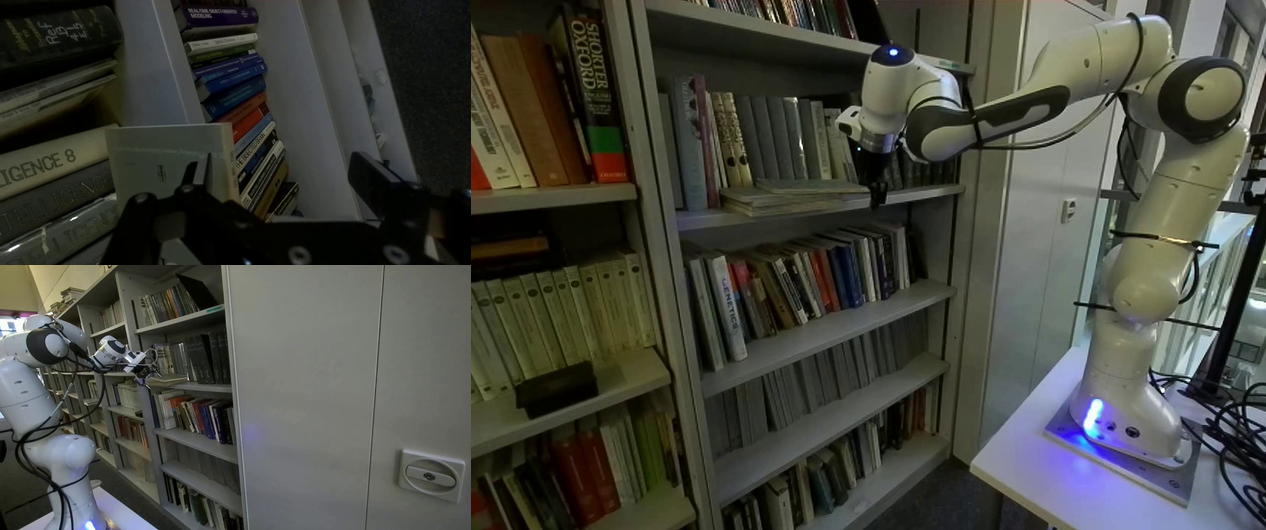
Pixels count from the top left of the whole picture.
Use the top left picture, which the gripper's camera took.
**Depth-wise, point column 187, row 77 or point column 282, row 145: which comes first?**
point column 187, row 77

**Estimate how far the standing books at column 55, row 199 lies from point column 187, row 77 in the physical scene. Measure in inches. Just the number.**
7.5

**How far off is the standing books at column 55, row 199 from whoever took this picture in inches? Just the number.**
10.6

